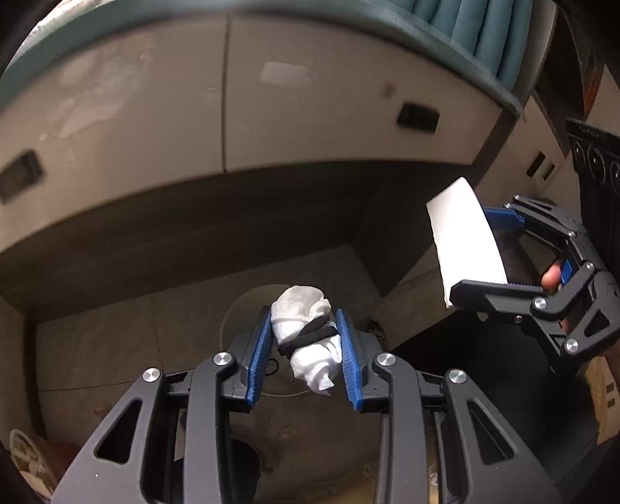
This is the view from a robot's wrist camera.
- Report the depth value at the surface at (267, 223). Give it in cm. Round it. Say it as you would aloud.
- Sixty-seven centimetres.
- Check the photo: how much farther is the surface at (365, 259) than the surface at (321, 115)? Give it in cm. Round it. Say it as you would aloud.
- Seventy centimetres.
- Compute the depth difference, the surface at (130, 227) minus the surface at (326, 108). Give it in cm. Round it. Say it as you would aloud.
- Twenty-six centimetres.
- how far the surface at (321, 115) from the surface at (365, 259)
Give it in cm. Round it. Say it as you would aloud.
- Seventy-five centimetres.
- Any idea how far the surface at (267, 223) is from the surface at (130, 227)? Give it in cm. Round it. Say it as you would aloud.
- Thirty-eight centimetres.
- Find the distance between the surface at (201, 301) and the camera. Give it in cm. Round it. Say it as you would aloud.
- Seventy-two centimetres.
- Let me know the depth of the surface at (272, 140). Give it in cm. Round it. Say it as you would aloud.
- Twenty-one centimetres.
